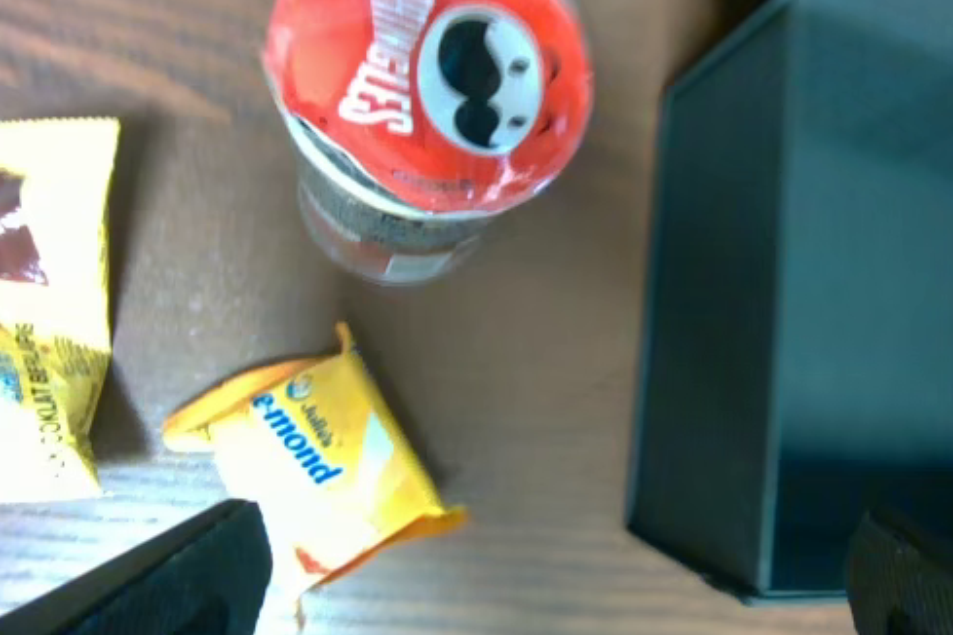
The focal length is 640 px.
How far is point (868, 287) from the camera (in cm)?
29.4
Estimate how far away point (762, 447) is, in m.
0.19
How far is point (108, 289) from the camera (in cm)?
18.9
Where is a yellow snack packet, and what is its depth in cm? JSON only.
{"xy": [18, 337], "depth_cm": 17.3}
